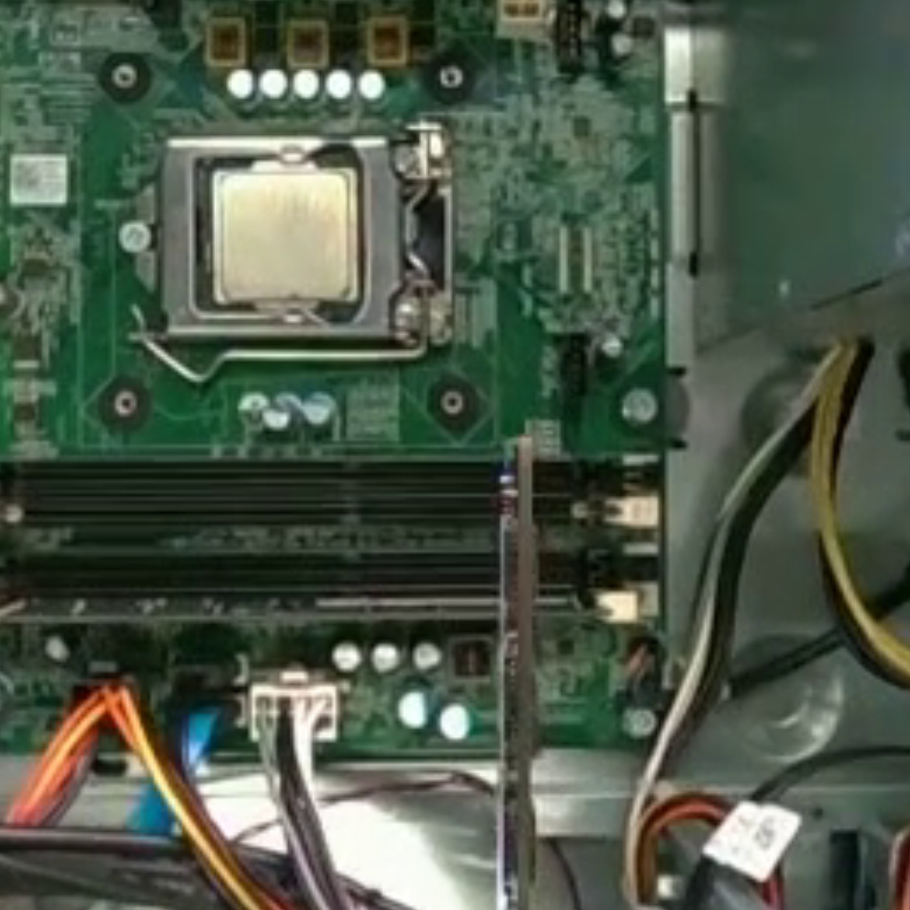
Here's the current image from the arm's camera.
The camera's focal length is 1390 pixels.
If this photo were rotated 90 degrees clockwise, would the CPU socket end up nearer the bottom or top?
Answer:
Top
Suppose the robot wants the CPU socket to leave its view as fast as possible. Should it rotate the camera right or left?
Answer:
Right
